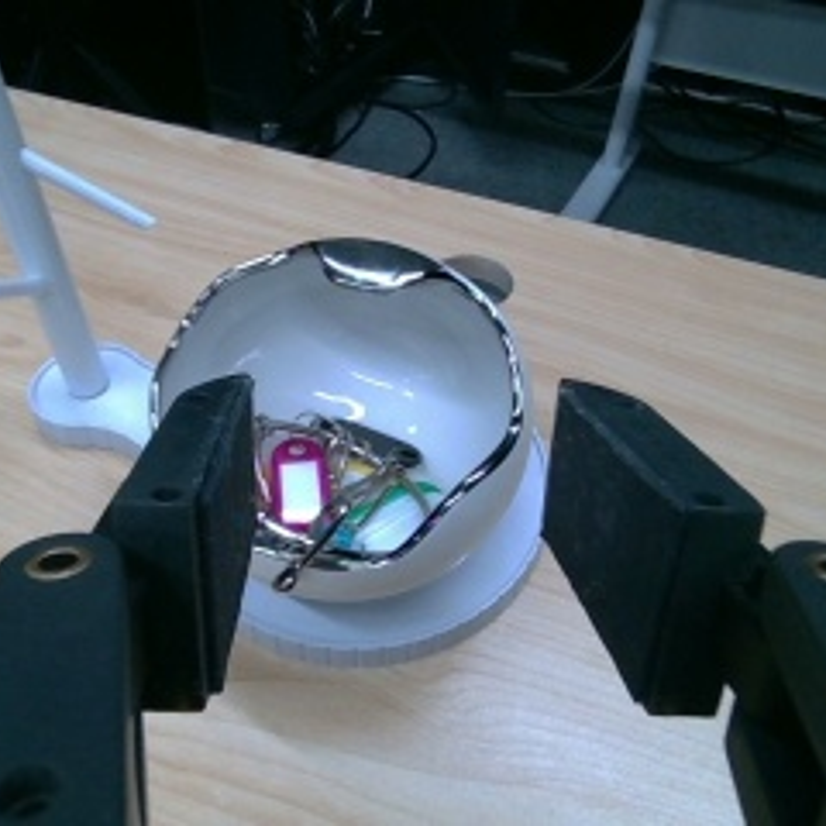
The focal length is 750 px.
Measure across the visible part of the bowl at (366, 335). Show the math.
Actual span ≈ 13.3 cm
Edge pixels: (255, 260), (456, 565)
Span in the image = √((456 − 255)² + (565 − 260)²) = 365 px
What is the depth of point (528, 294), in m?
0.42
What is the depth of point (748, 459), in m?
0.34
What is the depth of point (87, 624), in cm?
6.1
